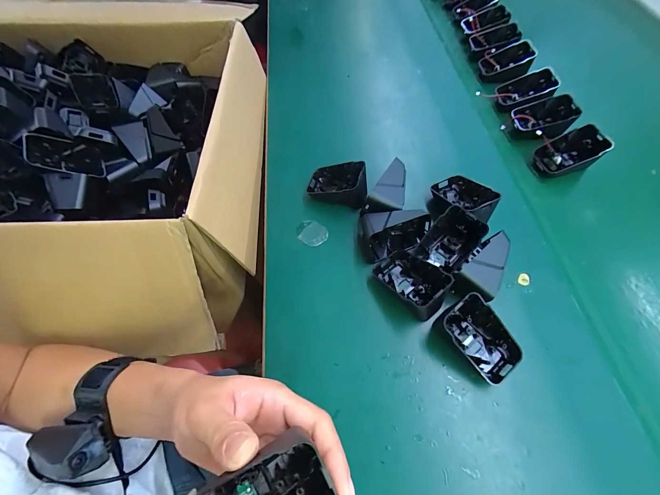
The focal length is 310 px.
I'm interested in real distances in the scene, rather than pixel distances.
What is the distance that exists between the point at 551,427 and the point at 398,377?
0.12 m

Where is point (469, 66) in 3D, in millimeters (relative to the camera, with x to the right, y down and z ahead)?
(221, -288, 485)

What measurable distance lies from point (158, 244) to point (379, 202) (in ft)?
0.72

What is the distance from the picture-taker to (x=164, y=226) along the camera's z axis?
0.893ft

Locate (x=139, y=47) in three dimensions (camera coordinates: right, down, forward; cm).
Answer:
(-30.5, -32.0, 48.9)

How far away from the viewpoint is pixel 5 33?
1.516ft

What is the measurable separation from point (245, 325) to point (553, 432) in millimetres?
398

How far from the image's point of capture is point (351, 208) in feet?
1.17

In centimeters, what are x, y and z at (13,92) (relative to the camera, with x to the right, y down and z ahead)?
(-40.6, -19.9, 39.1)

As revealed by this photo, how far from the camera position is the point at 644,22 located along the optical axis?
1.04m

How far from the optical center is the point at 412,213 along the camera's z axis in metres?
0.30

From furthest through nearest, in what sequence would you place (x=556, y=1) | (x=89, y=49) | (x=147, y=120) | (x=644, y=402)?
1. (x=556, y=1)
2. (x=89, y=49)
3. (x=147, y=120)
4. (x=644, y=402)

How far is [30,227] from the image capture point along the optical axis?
0.887 feet

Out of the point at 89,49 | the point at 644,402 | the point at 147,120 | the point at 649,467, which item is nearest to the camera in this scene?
the point at 649,467

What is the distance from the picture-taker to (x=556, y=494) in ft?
0.72

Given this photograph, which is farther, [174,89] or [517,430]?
[174,89]

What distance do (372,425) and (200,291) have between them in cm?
20.9

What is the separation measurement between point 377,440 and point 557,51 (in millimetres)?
1600

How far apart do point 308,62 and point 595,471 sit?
2.279 ft

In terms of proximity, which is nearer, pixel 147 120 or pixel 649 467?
pixel 649 467

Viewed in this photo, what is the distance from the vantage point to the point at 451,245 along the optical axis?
12.37 inches

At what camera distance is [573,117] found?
368 mm

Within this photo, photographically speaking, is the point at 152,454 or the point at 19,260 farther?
the point at 152,454
